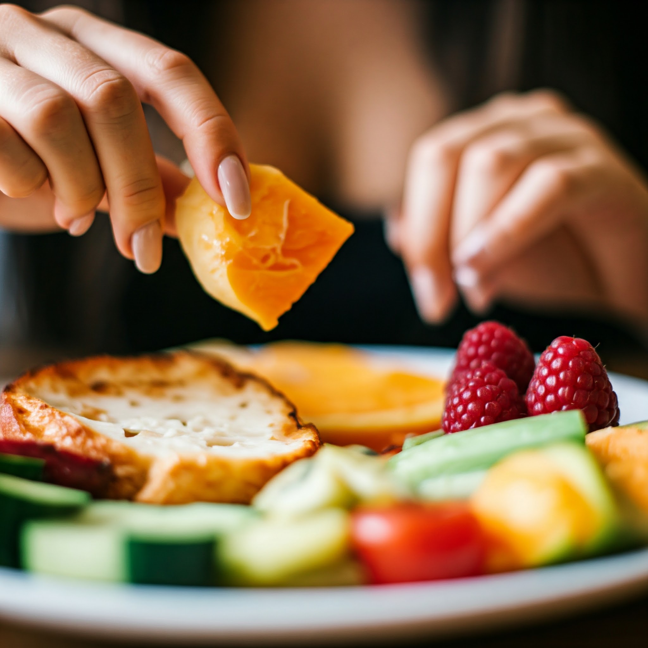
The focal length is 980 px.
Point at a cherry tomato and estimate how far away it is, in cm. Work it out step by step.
Location: (419, 541)
Edges: (352, 540), (484, 544)
Size in the image = √((484 - 352)² + (544 - 540)²) = 132 px
True size ≈ 2.5 cm
Distance from the camera = focal length × true size / size in the image = 980 × 2.5 / 132 = 18.6 cm
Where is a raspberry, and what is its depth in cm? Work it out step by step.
Location: (573, 383)
Edges: (540, 356), (618, 420)
Size in the image = √((618 - 540)² + (420 - 356)²) = 101 px
True size ≈ 2.5 cm
Distance from the camera = focal length × true size / size in the image = 980 × 2.5 / 101 = 24.3 cm
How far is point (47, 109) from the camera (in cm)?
24.8
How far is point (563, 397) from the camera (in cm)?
24.0
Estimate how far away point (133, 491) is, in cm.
22.5
